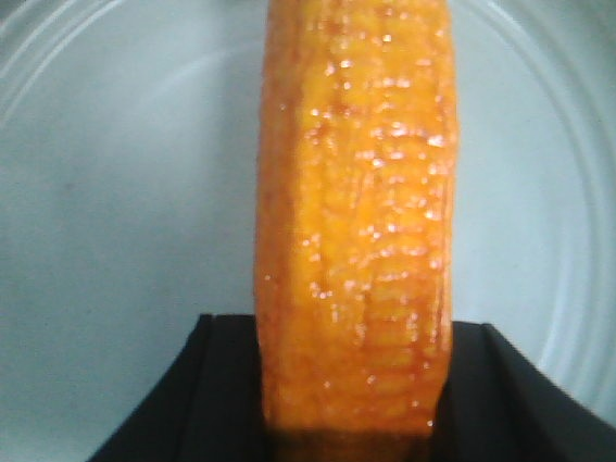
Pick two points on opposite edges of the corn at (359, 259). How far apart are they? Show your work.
Physical span ≈ 3.4 cm
Edge pixels: (256, 256), (449, 263)
Span in the image = √((449 - 256)² + (263 - 256)²) = 193 px
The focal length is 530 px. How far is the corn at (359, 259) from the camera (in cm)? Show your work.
Distance from the camera = focal length · physical span / span in the image = 530 · 3.4 / 193 = 9.3 cm
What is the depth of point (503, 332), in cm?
14.6
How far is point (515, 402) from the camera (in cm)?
8.6
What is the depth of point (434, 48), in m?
0.093
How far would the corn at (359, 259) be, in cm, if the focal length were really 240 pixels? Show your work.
Distance from the camera = focal length · physical span / span in the image = 240 · 3.4 / 193 = 4.2 cm
